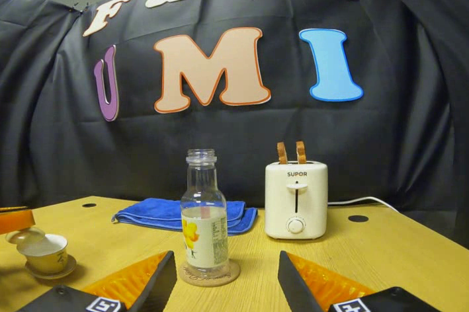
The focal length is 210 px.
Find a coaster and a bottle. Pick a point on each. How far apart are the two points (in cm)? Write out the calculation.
Coaster: pixel (202, 282), depth: about 21.1 cm
Bottle: pixel (202, 201), depth: about 21.8 cm
Gap in the image plane: about 11.3 cm
Depth gap = 21.8 - 21.1 = 0.7 cm
Straight-line distance = sqrt(gap in the image plane^2 + depth gap^2) = sqrt(11.3^2 + 0.7^2) = 11.3 cm
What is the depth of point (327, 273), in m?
0.10
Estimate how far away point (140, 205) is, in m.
0.52
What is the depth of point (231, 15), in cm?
48.5
